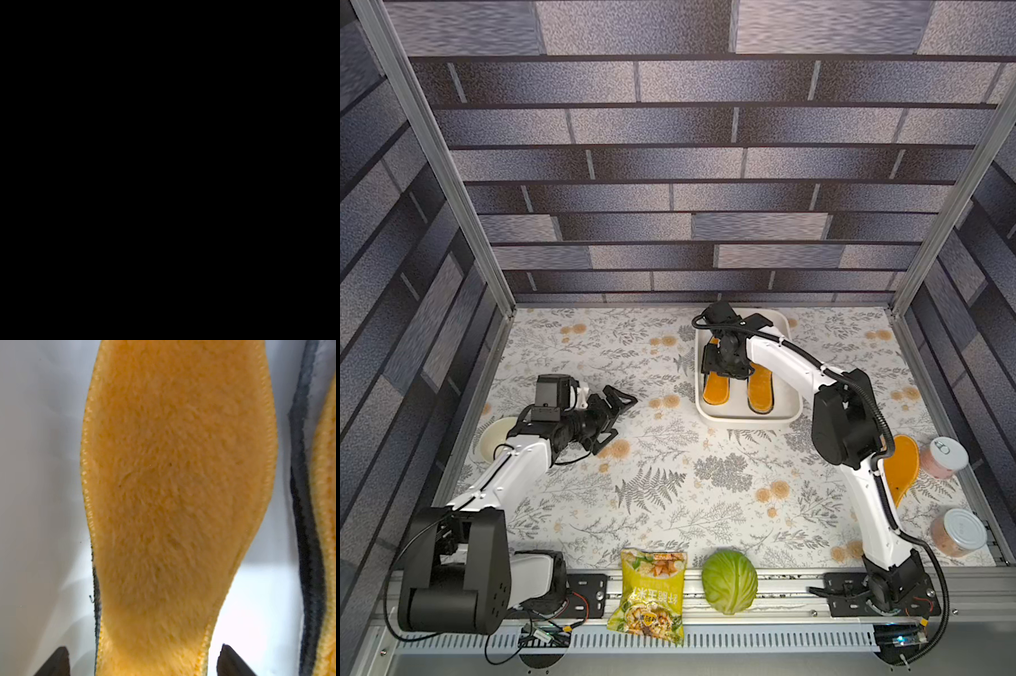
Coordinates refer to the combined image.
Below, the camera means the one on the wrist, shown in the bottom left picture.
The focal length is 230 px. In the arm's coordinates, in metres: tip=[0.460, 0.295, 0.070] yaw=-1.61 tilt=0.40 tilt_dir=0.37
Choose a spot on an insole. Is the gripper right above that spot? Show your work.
Insole: at (177, 478)
Going straight down, the gripper lands at: (144, 652)
Error right in the picture ≈ 0.012 m
Error up in the picture ≈ 0.068 m
Picture right, in the arm's axes = (cos(yaw), sin(yaw)) = (cos(-1.61), sin(-1.61)) = (-0.039, -0.999)
Picture up, in the arm's axes = (-sin(yaw), cos(yaw)) = (0.999, -0.039)
Move = error right × picture right + error up × picture up = 0.012 × (-0.039, -0.999) + 0.068 × (0.999, -0.039) = (0.067, -0.015) m
Target = tip + move = (0.460, 0.295) + (0.067, -0.015) = (0.527, 0.280) m
Distance to move = √(0.067² + (-0.015)²) = 0.069 m
Lined up (within 0.02 m)? 0.069 ≥ 0.02, so no
